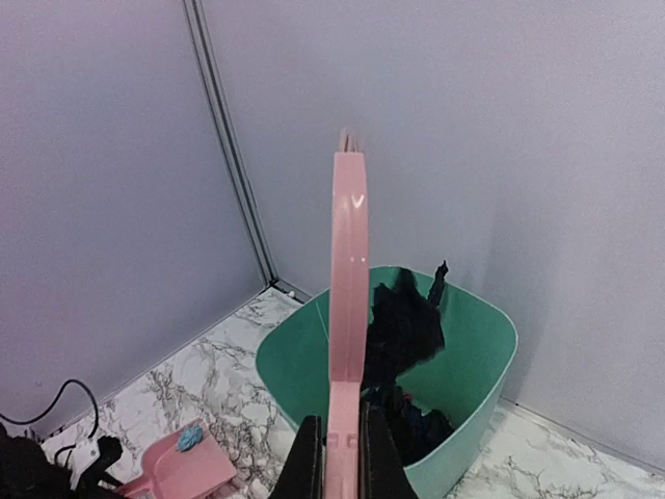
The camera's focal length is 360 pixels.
checking depth order, pixel (312, 435) or pixel (461, 294) nearer the camera?
=> pixel (312, 435)
In this photo, does pixel (156, 63) lie less than 30 cm from the point the shot was taken from? Yes or no?
=> no
dist pixel (156, 63) to pixel (312, 435)? Give it in cm.
=> ~73.5 cm
Please compute the straight-line distance between pixel (461, 294) and pixel (175, 322). Give it in cm.
=> ~65.9 cm
